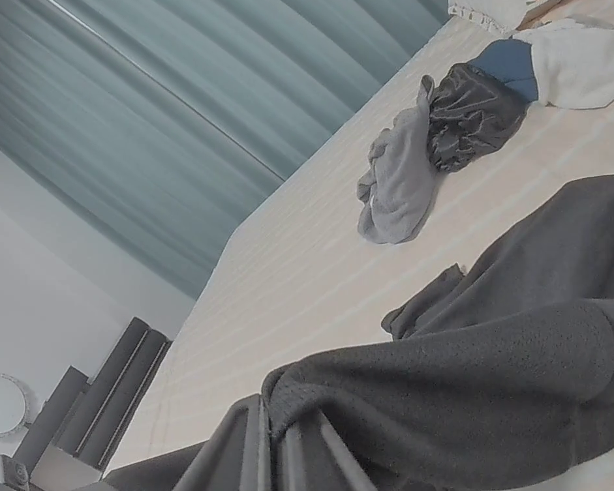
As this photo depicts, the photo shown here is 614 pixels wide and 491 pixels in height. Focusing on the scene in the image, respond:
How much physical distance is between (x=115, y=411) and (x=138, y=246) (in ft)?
4.44

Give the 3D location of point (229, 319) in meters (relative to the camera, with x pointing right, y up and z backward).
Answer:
(-0.225, -0.221, -0.968)

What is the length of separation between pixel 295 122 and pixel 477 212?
149.0 cm

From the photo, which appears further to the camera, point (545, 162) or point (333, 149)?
point (333, 149)

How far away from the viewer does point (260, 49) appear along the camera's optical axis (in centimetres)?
152.0

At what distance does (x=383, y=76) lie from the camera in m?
1.52

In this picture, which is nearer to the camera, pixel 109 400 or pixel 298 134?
pixel 298 134

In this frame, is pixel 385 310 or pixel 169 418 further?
pixel 169 418

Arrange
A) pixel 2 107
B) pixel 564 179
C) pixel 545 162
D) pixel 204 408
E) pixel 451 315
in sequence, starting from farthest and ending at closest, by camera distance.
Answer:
1. pixel 2 107
2. pixel 204 408
3. pixel 545 162
4. pixel 564 179
5. pixel 451 315

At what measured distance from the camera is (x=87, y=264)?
2465mm

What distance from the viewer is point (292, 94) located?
5.431ft

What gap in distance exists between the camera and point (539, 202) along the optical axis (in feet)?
1.14

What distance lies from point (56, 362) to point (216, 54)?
8.554ft

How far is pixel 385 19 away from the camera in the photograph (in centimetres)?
134.2

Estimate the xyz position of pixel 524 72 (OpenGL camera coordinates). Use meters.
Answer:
(0.312, 0.234, -0.399)

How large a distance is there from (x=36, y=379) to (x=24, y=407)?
24.6 cm

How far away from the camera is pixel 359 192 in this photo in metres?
0.70

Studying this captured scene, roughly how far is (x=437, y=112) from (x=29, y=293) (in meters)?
3.17

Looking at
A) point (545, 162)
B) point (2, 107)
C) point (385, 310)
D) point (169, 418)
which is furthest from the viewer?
point (2, 107)

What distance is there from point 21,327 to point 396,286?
3.00m

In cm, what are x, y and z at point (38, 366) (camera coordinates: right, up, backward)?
(-209.9, -101.0, -211.9)

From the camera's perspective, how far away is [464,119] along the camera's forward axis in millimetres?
471

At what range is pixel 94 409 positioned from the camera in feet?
6.72
